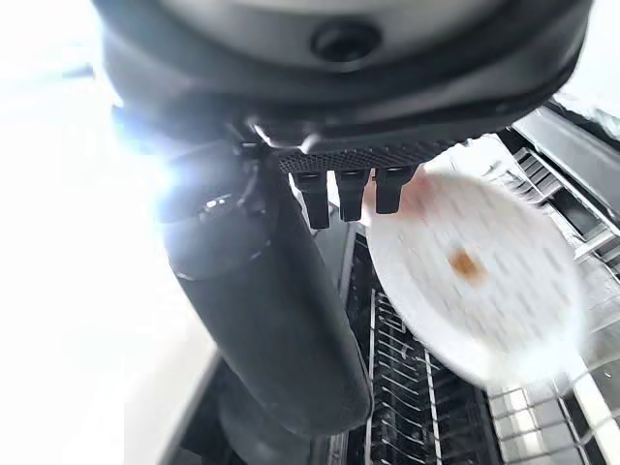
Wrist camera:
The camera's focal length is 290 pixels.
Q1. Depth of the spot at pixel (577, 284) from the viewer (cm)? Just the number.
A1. 15

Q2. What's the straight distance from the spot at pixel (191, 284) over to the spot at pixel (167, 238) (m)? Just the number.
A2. 0.01

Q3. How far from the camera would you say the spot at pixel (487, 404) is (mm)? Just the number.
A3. 404

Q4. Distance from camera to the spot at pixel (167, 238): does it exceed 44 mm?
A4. yep

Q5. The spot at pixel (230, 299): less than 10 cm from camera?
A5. yep

